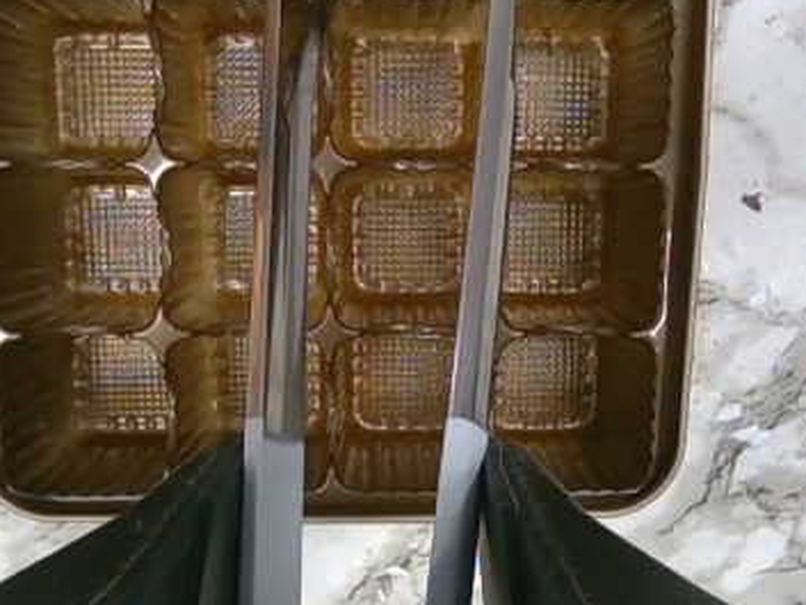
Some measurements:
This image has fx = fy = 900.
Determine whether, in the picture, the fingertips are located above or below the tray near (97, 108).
below

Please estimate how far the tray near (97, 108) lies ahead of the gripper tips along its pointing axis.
141 millimetres

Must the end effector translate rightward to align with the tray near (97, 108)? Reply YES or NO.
NO

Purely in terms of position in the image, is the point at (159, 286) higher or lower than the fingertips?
higher

